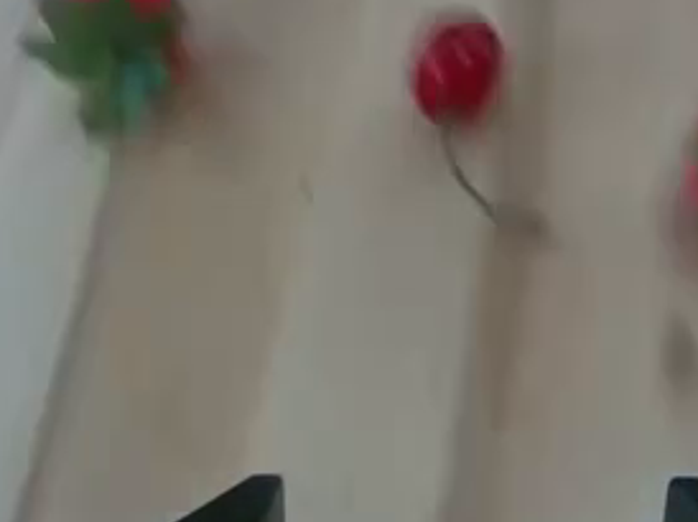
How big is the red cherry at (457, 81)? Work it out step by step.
Physical size ≈ 2.5 cm
Edges: (457, 16), (457, 120)
Size in pixels = 120 - 16 = 104 px
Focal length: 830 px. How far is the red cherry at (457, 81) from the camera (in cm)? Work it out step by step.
Depth = focal length * physical size / size in pixels = 830 * 2.5 / 104 = 20.0 cm
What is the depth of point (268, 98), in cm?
22.1
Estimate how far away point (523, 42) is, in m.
0.220
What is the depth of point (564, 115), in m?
0.211
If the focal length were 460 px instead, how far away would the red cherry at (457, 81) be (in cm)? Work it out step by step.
Depth = focal length * physical size / size in pixels = 460 * 2.5 / 104 = 11.1 cm
